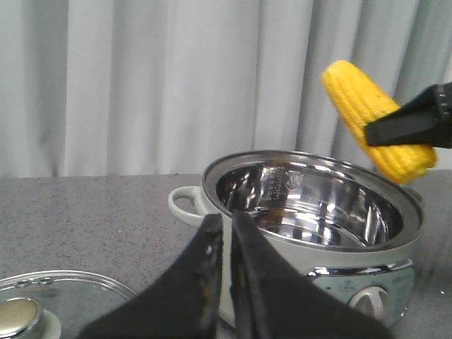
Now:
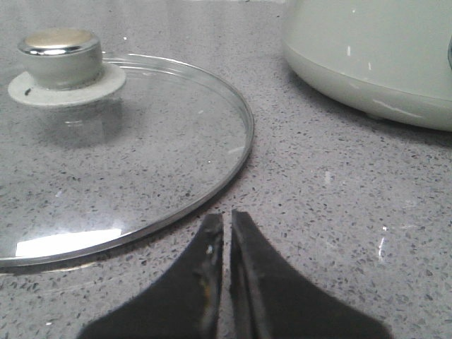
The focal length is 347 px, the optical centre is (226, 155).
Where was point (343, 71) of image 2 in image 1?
[227, 313]
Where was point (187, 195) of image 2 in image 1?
out of view
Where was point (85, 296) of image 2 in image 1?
out of view
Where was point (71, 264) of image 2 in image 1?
out of view
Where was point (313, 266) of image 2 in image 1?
out of view
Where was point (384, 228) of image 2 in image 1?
out of view
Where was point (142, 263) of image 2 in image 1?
out of view
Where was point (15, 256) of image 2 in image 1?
out of view
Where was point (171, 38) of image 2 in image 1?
[106, 233]
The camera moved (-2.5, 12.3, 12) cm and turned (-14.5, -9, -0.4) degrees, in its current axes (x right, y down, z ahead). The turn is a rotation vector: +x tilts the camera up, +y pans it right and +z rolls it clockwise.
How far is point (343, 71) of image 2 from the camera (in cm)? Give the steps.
Same point in image 1: (227, 313)
Lens distortion: small
Without the rotation = (227, 313) rotated by (14.5, 9, 0.4) degrees = (279, 217)
Parallax in y = 217 - 71 = 146 px
Pixels from centre = 217 - 155 = 62 px
Depth = (focal length * move down - pixels from centre * move ahead) / parallax = (347 * 12.3 - 62 * 12) / 146 = (4268.1 - 744) / 146 = 3524.1 / 146 = 24.1 cm
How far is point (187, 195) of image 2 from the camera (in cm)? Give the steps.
Same point in image 1: out of view, so can't triangulate
Depth ~ 19.7 cm
